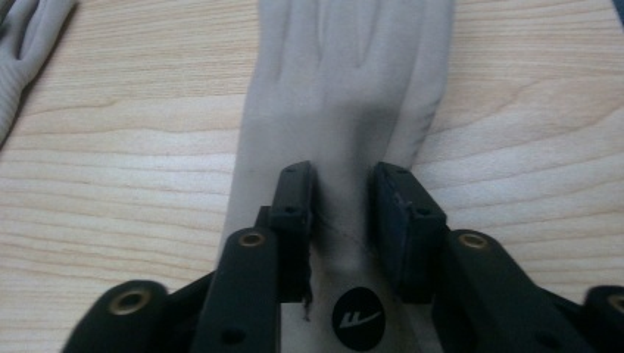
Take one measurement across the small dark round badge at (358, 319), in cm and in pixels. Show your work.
True size ≈ 1.3 cm
Endpoints: (333, 319), (384, 319)
Size in pixels = 384 − 333 = 51 px
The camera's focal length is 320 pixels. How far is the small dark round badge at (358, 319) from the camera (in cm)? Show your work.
Distance = focal length × true size ÷ size in pixels = 320 × 1.3 ÷ 51 = 8.2 cm
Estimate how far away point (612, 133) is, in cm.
11.3
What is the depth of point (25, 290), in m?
0.13
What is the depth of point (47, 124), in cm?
16.2
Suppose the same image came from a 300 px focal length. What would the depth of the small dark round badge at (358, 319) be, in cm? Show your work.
Distance = focal length × true size ÷ size in pixels = 300 × 1.3 ÷ 51 = 7.6 cm
